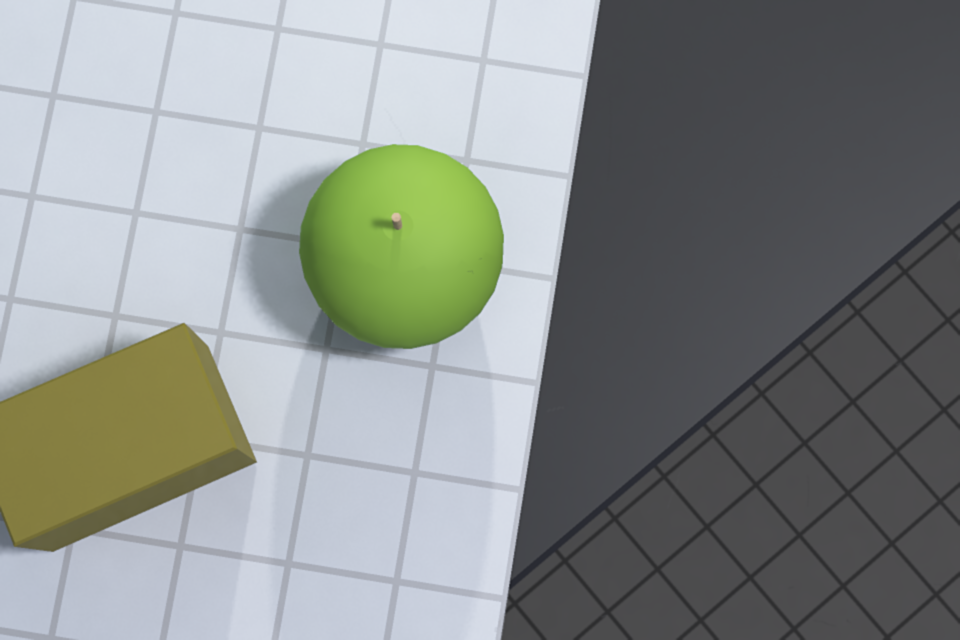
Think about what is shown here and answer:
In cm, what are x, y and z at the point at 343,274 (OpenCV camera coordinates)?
(-3.8, -1.3, 47.4)

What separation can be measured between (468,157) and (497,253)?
5.5 cm

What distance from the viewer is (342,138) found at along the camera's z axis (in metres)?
0.53

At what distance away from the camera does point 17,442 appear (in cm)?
47.0

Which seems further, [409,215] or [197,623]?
[197,623]

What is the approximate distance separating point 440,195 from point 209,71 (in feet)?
0.35

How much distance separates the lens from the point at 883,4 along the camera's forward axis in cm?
54.1

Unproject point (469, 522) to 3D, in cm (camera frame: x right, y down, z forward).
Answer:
(-0.3, 6.1, 51.2)

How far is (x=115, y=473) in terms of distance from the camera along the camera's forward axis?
1.539ft

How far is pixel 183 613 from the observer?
1.665ft

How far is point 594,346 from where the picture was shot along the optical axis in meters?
0.52

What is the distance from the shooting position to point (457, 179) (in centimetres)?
48.2

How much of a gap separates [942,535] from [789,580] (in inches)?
5.11

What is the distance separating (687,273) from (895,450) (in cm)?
90.1

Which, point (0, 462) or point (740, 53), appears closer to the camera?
point (0, 462)

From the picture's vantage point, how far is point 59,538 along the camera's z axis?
48.8 centimetres
